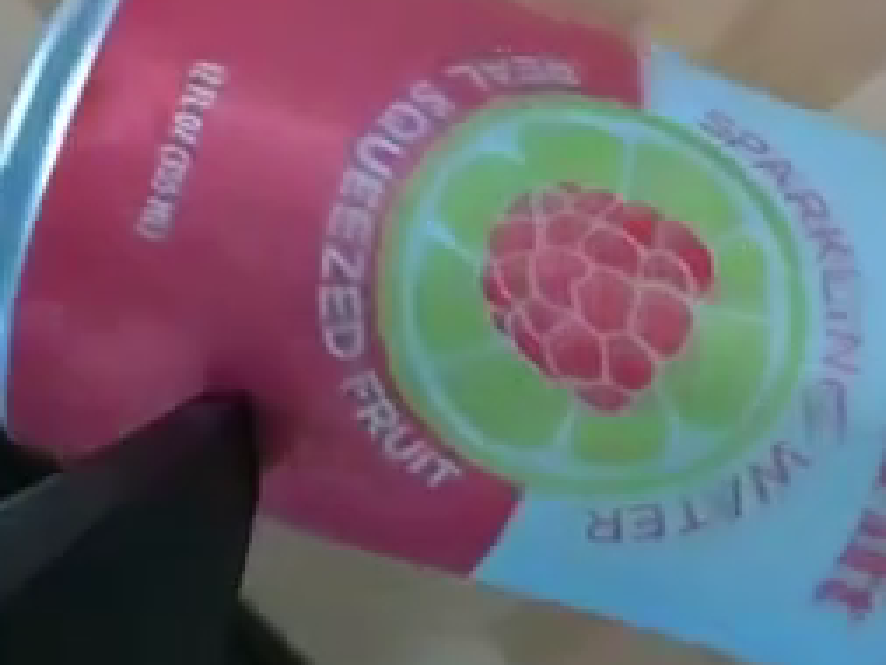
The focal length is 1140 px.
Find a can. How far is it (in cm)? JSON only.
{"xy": [618, 316], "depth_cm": 10.5}
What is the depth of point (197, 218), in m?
0.10
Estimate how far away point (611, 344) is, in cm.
10.5
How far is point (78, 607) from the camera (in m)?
0.07
